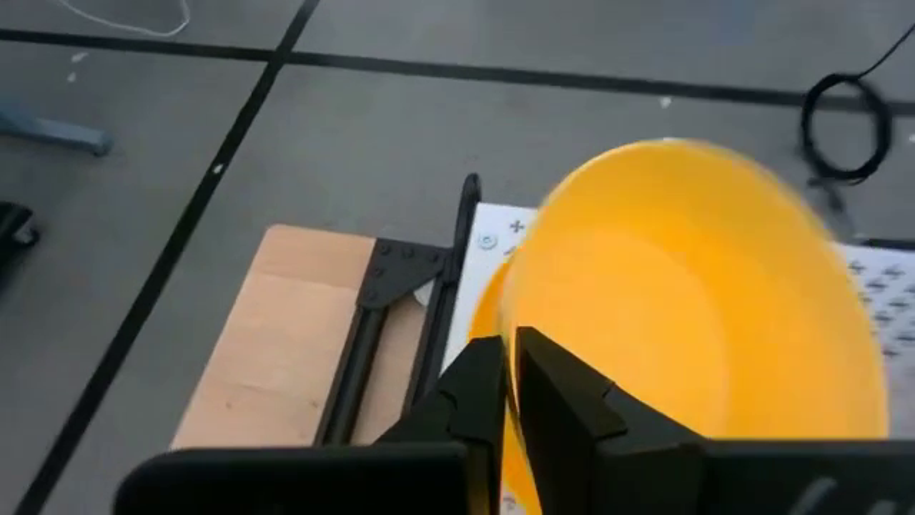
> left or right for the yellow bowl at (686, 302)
right
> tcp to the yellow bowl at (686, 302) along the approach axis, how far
around 4 centimeters
